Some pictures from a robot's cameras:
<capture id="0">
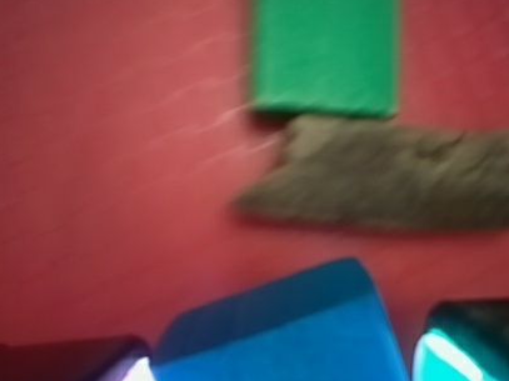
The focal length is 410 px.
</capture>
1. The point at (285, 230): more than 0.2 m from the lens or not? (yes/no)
no
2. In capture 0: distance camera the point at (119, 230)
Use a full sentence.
The distance from the camera to the point at (119, 230) is 0.092 m.
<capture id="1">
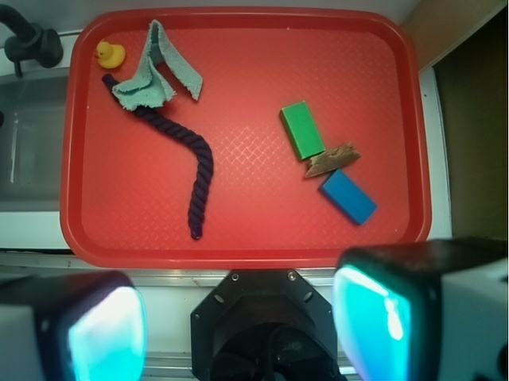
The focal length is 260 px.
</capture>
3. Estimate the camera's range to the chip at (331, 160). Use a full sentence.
In camera coordinates, the chip at (331, 160) has a depth of 0.284 m.
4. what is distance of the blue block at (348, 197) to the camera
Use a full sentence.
The camera is separated from the blue block at (348, 197) by 0.283 m.
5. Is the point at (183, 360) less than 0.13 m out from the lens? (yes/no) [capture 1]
no
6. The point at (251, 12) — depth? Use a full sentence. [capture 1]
In camera coordinates, the point at (251, 12) has a depth of 0.297 m.
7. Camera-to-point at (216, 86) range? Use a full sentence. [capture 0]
The depth of the point at (216, 86) is 0.094 m.
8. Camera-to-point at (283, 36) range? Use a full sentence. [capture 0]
From the look of it, the point at (283, 36) is 0.081 m from the camera.
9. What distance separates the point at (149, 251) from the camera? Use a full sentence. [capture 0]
The distance between the camera and the point at (149, 251) comes out to 0.092 m.
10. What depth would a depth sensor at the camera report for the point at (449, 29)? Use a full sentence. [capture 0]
Measured from the camera, the point at (449, 29) is 0.097 m away.
